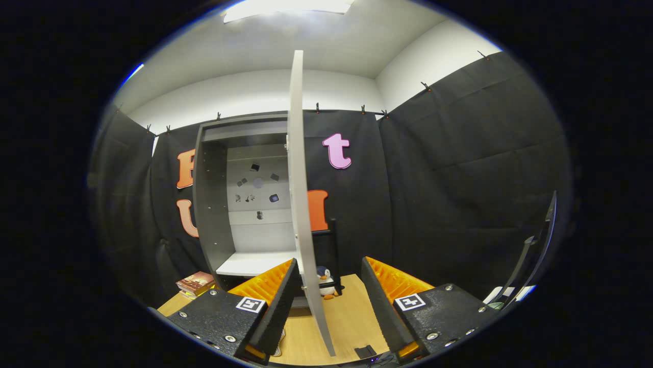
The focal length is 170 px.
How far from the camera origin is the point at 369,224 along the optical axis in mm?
1057

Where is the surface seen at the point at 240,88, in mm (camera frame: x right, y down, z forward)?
(-907, -1173, 1174)

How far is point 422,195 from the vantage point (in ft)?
3.01

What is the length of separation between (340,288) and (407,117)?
1277 mm

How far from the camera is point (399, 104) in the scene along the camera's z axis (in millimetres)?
1413

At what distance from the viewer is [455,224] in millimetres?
696

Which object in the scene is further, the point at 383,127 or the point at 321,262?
the point at 383,127

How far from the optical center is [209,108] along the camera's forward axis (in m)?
1.05

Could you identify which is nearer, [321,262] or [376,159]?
[321,262]

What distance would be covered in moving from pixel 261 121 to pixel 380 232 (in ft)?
3.29

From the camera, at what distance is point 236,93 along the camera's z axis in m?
1.16

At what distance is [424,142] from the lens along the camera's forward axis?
2.894ft

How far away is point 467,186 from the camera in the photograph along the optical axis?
630 millimetres

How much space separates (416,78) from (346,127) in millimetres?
1010

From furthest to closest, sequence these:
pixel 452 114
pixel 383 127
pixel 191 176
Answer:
pixel 383 127
pixel 191 176
pixel 452 114

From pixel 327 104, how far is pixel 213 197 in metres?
1.41

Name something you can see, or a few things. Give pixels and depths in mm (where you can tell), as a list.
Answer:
- stand (521, 263)
- shoe cabinet (219, 204): 607 mm
- wooden table (347, 317)

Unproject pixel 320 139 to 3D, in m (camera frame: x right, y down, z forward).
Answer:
(-0.071, -0.387, 1.048)
